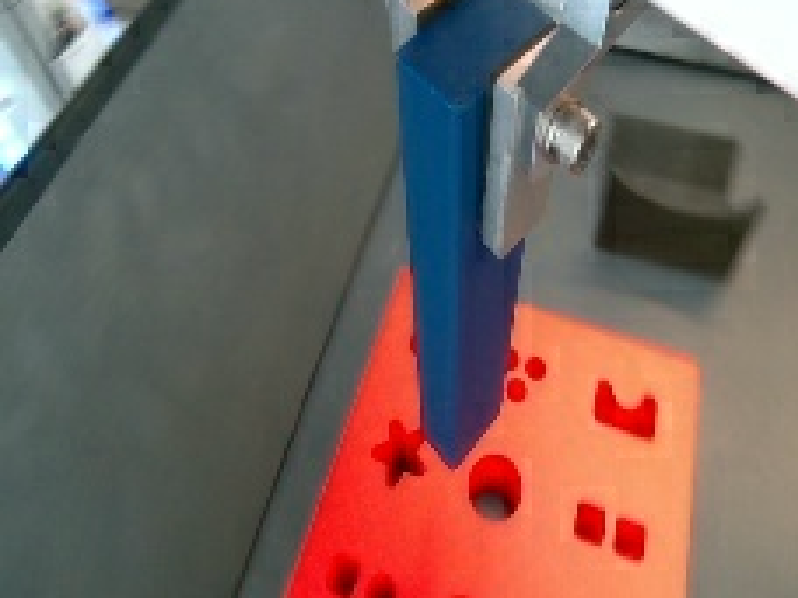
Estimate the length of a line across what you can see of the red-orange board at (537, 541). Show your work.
Physical span ≈ 22.5 cm
Edges: (332, 478), (683, 587)
Span in the image = √((683 - 332)² + (587 - 478)²) = 368 px
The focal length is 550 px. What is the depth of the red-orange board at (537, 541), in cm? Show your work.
Distance from the camera = focal length × physical span / span in the image = 550 × 22.5 / 368 = 33.6 cm
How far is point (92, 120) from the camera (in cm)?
36.7
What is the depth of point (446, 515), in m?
0.352
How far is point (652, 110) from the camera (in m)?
0.592
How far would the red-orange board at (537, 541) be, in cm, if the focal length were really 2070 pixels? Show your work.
Distance from the camera = focal length × physical span / span in the image = 2070 × 22.5 / 368 = 126.6 cm
